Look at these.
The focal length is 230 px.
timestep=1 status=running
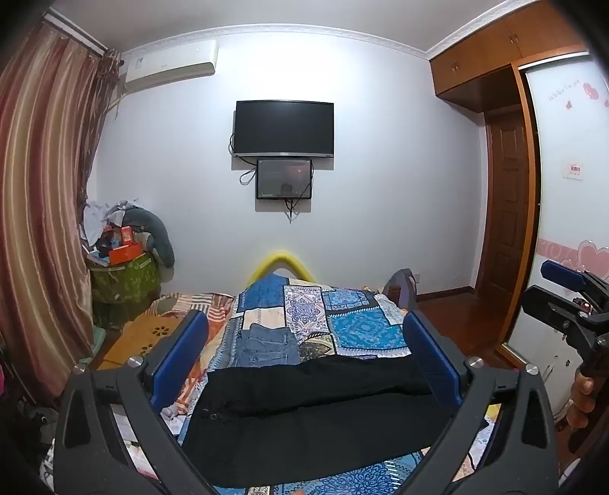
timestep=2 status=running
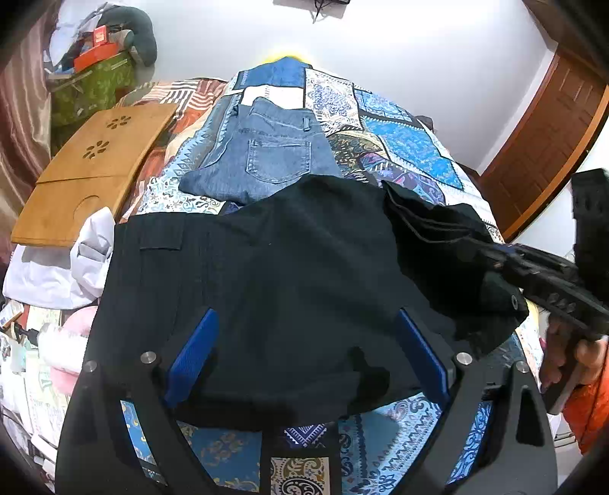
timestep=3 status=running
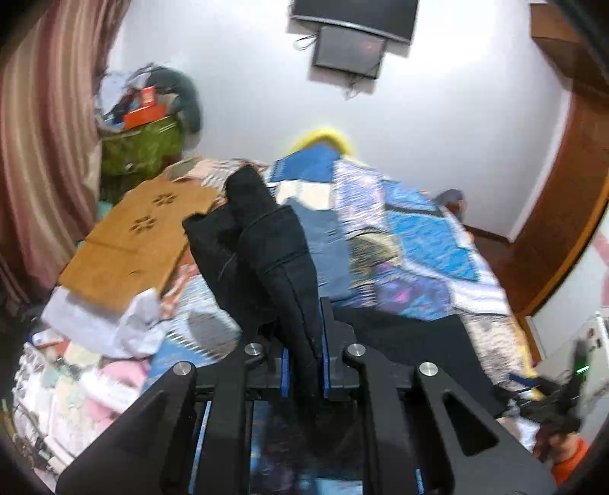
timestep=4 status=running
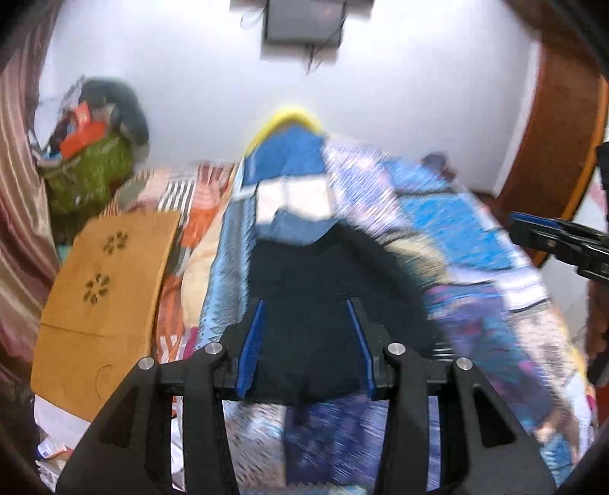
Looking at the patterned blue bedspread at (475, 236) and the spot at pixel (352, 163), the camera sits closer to the patterned blue bedspread at (475, 236).
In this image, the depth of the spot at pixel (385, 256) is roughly 0.30 m.
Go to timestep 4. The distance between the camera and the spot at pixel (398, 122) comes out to 1.30 m.
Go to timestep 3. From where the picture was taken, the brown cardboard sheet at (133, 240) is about 0.49 m away.
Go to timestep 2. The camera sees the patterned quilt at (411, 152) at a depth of 0.51 m.
